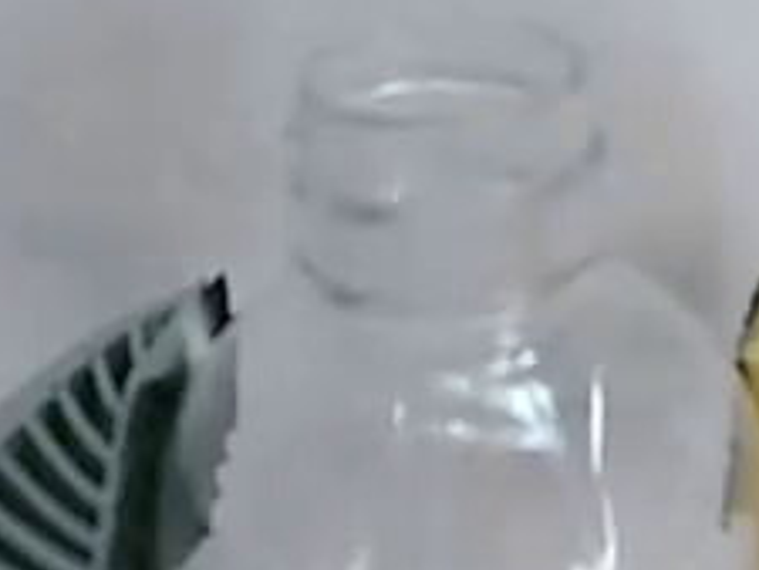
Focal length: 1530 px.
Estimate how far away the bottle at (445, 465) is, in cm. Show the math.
Real size ≈ 3.8 cm
Edges: (224, 465), (753, 465)
Size in the image = 753 - 224 = 529 px
Depth = focal length · real size / size in the image = 1530 · 3.8 / 529 = 11.0 cm
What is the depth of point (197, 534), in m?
0.108
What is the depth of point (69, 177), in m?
0.134
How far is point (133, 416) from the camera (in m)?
0.109
